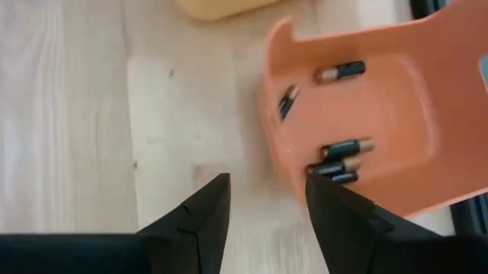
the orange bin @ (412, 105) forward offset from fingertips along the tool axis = 14.5 cm.
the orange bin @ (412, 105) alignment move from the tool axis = Right 15.4 cm / up 0.1 cm.
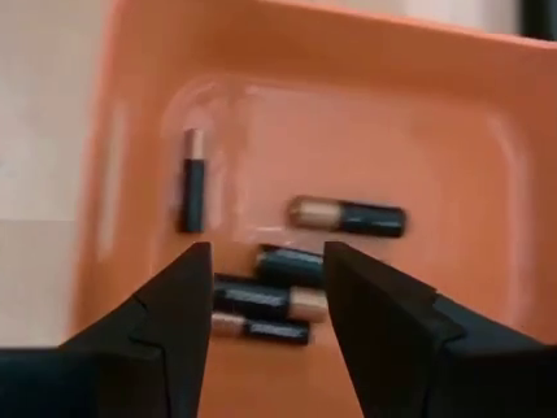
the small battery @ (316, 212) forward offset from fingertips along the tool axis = 6.2 cm.
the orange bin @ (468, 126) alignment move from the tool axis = Right 10.1 cm / up 1.3 cm.
